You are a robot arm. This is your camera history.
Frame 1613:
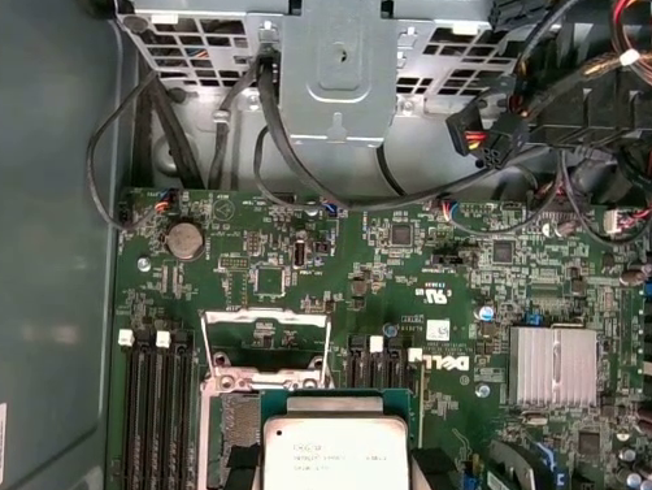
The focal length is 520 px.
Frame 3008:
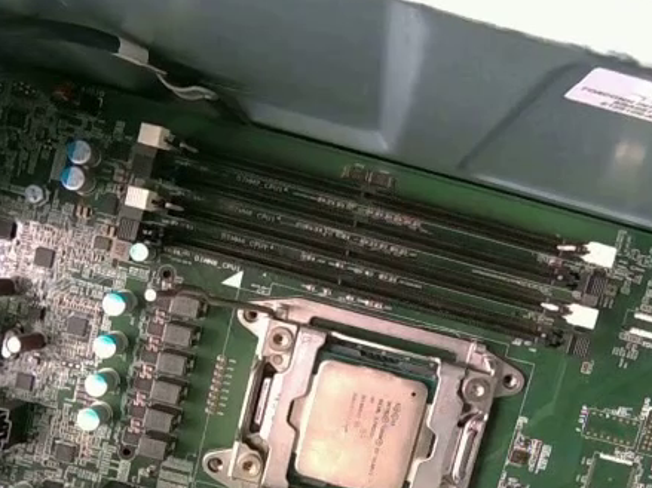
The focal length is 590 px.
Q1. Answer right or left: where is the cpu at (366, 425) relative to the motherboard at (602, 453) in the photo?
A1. left

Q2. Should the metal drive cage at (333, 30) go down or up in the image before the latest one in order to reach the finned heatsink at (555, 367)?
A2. down

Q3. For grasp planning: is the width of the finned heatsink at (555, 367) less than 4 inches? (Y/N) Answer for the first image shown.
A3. Y.

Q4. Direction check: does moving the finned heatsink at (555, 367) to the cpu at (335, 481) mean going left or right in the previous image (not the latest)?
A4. left

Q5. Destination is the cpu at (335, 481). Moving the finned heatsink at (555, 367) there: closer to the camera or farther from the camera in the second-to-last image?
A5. closer

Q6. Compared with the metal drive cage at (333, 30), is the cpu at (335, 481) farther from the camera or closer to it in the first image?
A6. closer

